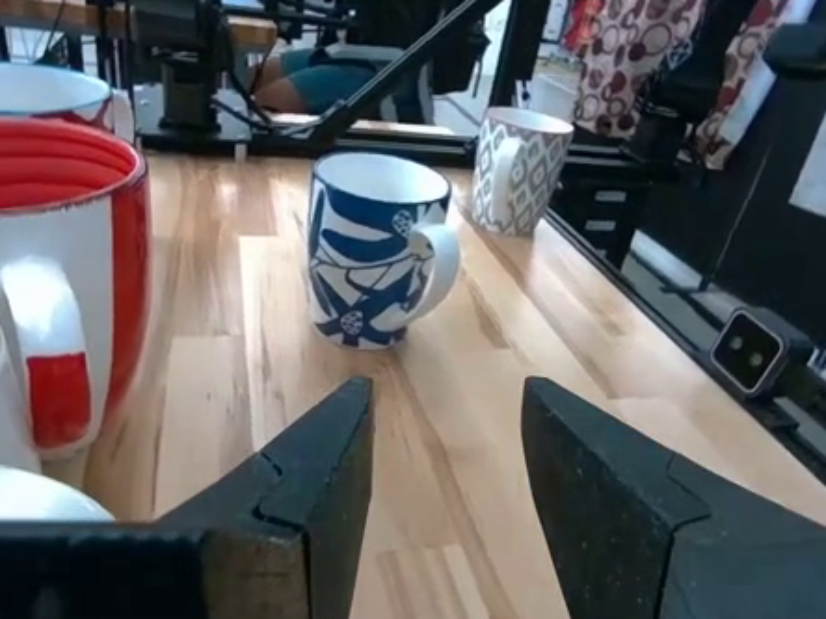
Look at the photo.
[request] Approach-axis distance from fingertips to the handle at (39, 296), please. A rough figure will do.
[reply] That'd be 0.05 m.
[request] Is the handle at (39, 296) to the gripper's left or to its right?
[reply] left
